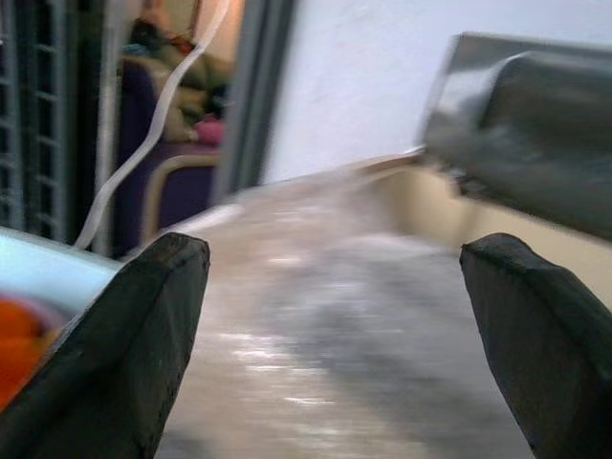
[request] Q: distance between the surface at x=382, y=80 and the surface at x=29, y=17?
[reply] 108.0 cm.
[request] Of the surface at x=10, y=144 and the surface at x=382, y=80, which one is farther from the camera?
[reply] The surface at x=10, y=144.
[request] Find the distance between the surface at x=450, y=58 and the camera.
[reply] 41.0 cm.
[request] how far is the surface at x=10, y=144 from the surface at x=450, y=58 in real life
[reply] 132.7 cm.
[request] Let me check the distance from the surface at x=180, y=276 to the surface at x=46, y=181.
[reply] 144.6 cm.
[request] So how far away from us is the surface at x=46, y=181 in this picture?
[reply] 125.5 cm.
